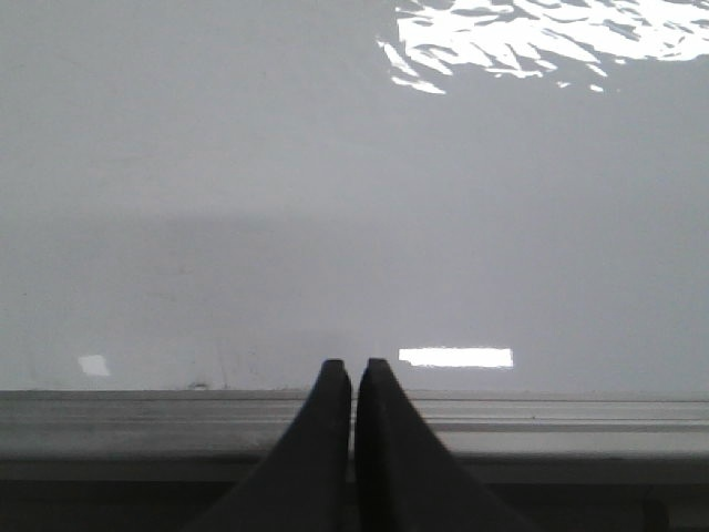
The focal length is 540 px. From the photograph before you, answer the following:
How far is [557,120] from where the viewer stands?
0.176 meters

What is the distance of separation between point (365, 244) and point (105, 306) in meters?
0.083

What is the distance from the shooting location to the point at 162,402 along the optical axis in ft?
0.544

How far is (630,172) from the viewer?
174mm

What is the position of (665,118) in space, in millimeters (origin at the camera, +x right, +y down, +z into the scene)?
(99, -40, 176)

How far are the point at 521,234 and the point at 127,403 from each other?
5.15 inches

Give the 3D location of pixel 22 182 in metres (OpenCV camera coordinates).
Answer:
(-0.105, -0.020, 0.175)

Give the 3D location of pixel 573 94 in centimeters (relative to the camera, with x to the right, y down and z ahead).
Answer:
(7.0, -4.8, 17.7)

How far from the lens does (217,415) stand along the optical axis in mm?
164

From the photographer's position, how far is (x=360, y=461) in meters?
0.099

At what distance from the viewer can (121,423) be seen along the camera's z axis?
16.2 centimetres

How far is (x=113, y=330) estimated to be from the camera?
6.72 inches

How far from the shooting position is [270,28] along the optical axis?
177 mm

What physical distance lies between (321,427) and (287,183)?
101 millimetres

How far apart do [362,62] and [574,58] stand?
69 millimetres

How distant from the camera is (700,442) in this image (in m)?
0.162

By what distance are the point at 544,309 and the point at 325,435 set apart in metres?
0.106

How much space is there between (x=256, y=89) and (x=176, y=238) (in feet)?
0.177
